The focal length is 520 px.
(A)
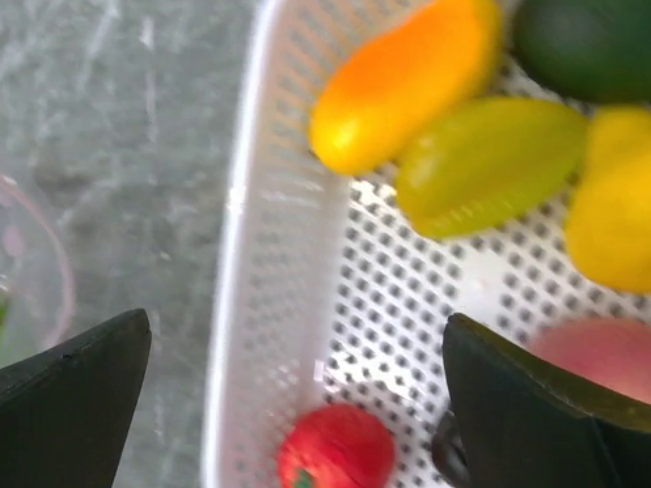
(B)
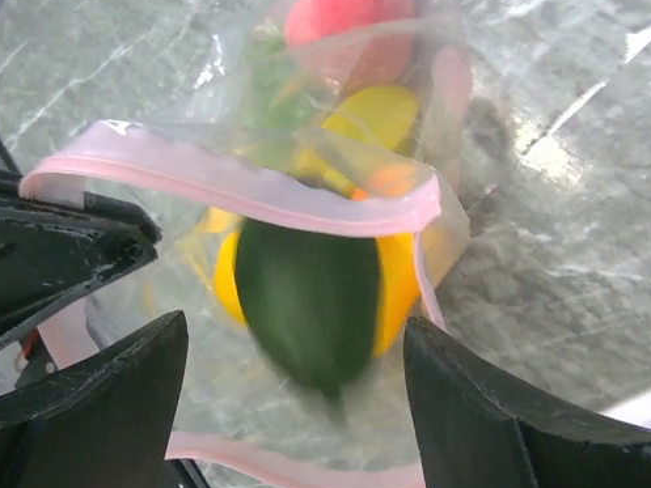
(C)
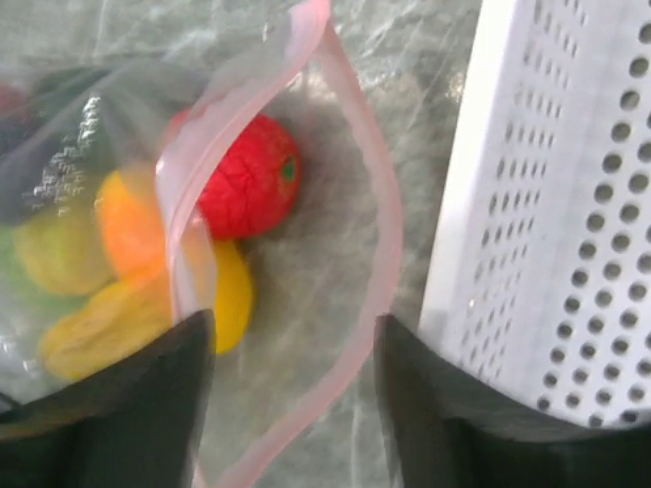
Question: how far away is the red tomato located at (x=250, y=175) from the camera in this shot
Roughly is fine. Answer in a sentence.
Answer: The range from the camera to the red tomato located at (x=250, y=175) is 9 inches.

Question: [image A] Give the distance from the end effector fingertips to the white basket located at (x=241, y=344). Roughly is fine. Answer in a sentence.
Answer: The gap between the jaw tips and the white basket located at (x=241, y=344) is about 5 inches.

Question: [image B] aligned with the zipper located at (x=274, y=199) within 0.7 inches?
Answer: No.

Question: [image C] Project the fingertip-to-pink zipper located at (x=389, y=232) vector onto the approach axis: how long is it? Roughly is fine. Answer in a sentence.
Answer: Measured along the approach axis, the fingertips are short of the pink zipper located at (x=389, y=232) by 4 inches.

